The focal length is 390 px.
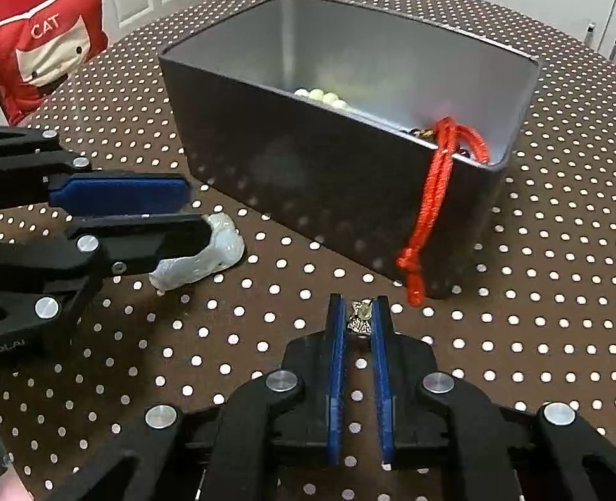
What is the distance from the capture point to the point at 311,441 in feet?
0.230

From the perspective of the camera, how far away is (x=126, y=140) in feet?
0.690

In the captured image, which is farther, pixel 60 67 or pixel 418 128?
pixel 60 67

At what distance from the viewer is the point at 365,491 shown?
4.20 inches

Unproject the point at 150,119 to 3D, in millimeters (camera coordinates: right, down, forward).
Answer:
(-101, -79, 223)

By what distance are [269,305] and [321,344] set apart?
5.3cm

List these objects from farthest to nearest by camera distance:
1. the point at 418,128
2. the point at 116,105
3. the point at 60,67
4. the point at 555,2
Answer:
the point at 60,67
the point at 555,2
the point at 116,105
the point at 418,128

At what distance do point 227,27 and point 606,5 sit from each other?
0.868m

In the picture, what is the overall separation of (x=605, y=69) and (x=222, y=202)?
0.369m

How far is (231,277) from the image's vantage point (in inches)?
6.13

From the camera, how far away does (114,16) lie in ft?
4.761

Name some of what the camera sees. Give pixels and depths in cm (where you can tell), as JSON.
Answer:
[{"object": "red cord", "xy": [436, 191]}, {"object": "small silver charm", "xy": [360, 319], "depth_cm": 12.7}]

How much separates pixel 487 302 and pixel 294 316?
2.97 inches

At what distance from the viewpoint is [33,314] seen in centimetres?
8.3

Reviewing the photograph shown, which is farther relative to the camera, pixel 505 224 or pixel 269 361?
pixel 505 224

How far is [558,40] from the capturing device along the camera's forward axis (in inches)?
11.72

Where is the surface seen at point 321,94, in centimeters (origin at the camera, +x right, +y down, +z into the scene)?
(0.7, -9.1, 21.7)

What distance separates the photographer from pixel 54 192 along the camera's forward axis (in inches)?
4.99
